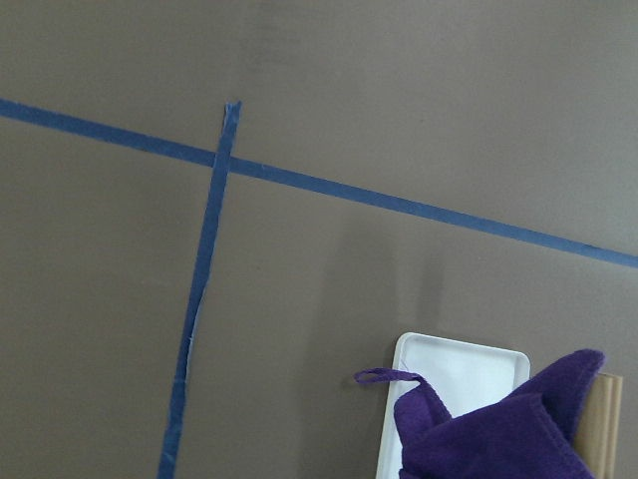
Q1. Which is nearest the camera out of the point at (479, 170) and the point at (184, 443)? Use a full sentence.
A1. Of the point at (184, 443) and the point at (479, 170), the one nearer the lens is the point at (184, 443).

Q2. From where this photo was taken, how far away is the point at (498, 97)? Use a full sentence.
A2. Looking through the camera, the point at (498, 97) is about 14.3 inches away.

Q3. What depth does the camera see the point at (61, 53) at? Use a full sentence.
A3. The range from the camera to the point at (61, 53) is 10.8 inches.

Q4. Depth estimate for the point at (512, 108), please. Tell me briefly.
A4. The depth of the point at (512, 108) is 14.5 inches.

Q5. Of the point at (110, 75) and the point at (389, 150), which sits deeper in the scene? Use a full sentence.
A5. Out of the point at (110, 75) and the point at (389, 150), the one further from the camera is the point at (389, 150).

